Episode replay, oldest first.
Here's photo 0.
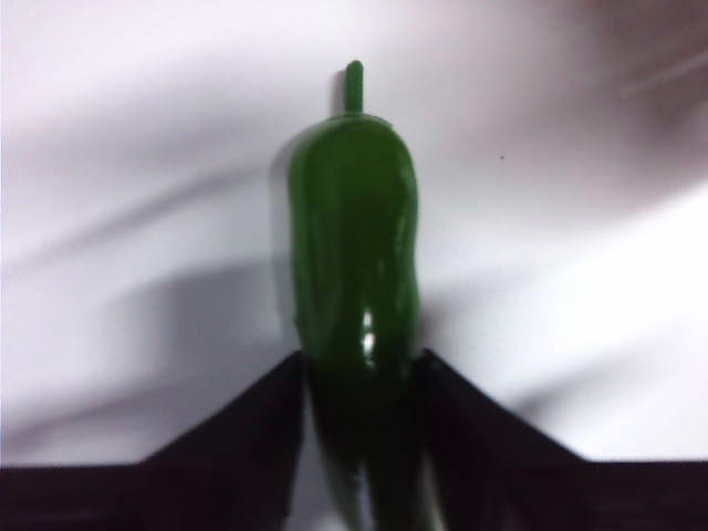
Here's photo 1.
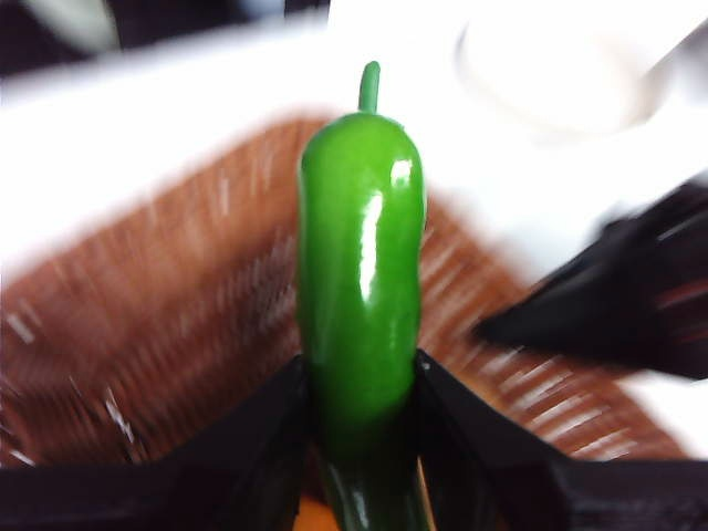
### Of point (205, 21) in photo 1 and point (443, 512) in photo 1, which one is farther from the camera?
point (205, 21) in photo 1

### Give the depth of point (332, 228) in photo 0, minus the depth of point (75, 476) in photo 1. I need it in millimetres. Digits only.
60

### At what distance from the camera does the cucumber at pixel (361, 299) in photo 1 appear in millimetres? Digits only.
107

